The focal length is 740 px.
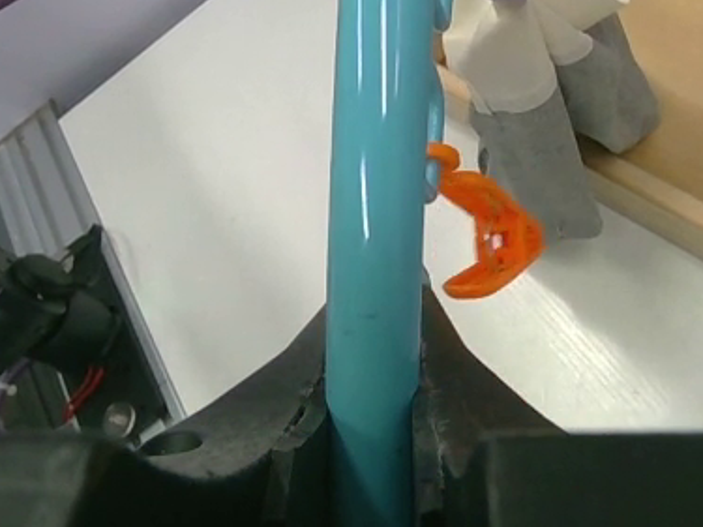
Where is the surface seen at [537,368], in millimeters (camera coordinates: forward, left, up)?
(483, -122, -68)

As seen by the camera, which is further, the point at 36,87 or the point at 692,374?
the point at 36,87

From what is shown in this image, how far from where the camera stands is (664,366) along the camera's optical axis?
1.478 feet

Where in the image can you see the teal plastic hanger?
(379,32)

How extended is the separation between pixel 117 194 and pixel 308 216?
210mm

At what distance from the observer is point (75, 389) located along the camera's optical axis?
24.61 inches

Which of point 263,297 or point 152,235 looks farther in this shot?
point 152,235

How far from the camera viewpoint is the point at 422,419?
84mm

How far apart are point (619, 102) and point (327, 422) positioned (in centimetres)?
38.2

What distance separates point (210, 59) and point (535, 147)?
44.5cm

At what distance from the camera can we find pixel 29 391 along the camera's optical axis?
0.654 meters

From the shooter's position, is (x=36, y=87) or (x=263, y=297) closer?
(x=263, y=297)

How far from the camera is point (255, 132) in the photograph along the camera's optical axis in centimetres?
66.0

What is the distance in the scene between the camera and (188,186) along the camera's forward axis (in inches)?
26.34

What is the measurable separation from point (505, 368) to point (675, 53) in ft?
0.859

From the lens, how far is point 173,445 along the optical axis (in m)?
0.076

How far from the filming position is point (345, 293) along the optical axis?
9.4 centimetres

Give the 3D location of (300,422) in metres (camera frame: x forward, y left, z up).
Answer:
(0.084, 0.005, -0.017)
